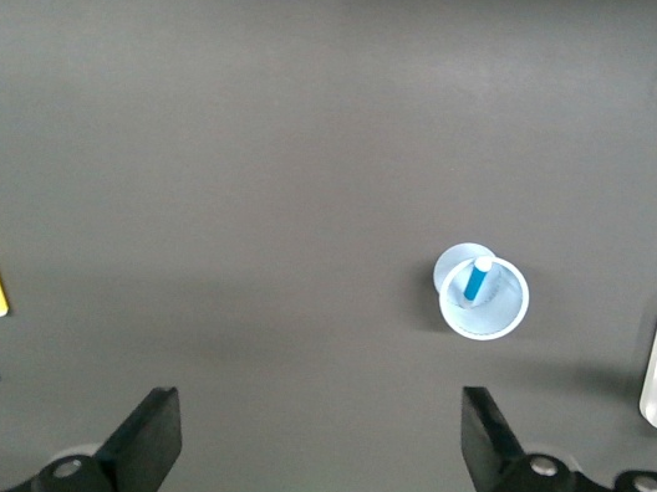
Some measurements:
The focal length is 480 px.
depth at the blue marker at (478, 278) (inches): 19.0
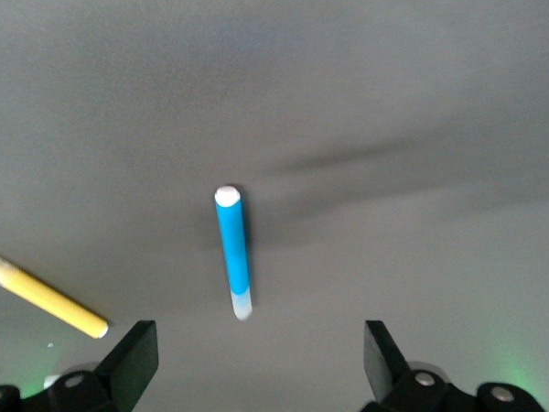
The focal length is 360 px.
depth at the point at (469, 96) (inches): 6.7
